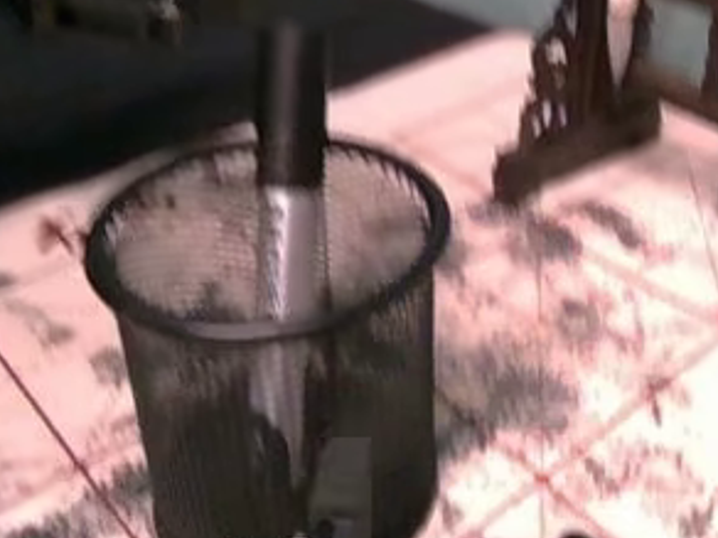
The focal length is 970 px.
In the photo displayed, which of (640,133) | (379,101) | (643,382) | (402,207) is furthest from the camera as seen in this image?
(379,101)

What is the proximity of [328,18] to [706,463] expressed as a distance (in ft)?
1.30

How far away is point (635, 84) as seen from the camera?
15.41 inches

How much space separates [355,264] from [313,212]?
0.03 metres

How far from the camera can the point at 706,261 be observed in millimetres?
379

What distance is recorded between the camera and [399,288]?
227mm

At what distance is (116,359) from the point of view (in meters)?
0.35

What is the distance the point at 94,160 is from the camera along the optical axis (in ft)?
1.53

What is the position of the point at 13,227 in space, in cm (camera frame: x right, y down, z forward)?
(-14.0, -1.9, 42.6)

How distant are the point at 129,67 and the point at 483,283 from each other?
26.7cm

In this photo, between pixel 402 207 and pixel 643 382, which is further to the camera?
pixel 643 382

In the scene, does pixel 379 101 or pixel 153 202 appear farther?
pixel 379 101

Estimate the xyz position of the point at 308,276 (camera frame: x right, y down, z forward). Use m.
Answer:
(-0.013, 0.002, 0.276)

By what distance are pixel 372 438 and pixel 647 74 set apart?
21.6 cm

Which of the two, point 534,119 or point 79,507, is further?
point 534,119

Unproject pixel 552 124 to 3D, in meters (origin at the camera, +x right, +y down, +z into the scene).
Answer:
(0.084, -0.063, 0.415)

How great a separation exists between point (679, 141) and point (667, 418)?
191 millimetres

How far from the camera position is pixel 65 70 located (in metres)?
0.55

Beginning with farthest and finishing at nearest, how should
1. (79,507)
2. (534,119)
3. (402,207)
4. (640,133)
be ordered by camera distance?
(640,133)
(534,119)
(79,507)
(402,207)

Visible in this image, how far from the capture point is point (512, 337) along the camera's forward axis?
0.35m

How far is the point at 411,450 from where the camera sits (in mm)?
271

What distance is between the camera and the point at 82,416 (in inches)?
13.15

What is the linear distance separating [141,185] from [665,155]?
0.27m
